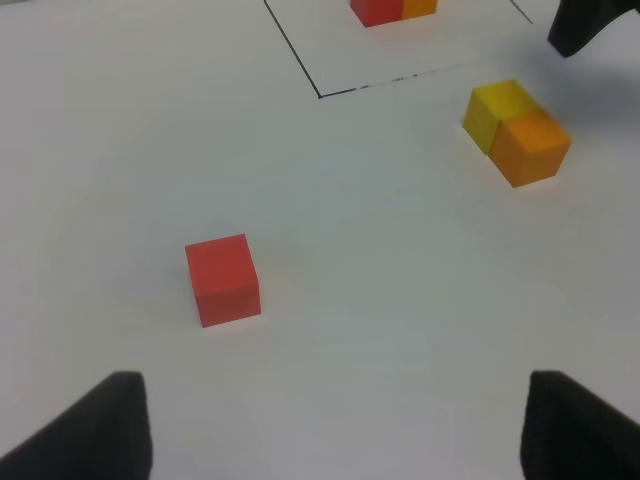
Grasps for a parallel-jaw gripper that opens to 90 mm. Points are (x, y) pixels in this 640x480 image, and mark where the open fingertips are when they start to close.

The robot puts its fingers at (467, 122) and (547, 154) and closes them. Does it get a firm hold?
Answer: No

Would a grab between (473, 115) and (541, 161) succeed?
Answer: No

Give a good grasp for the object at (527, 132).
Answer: [[459, 114], [528, 184]]

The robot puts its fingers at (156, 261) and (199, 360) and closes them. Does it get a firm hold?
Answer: No

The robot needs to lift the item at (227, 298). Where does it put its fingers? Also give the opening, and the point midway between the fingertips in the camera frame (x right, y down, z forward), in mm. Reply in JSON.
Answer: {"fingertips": [[179, 300], [270, 278]], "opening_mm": 62, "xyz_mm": [-67, 31, 410]}

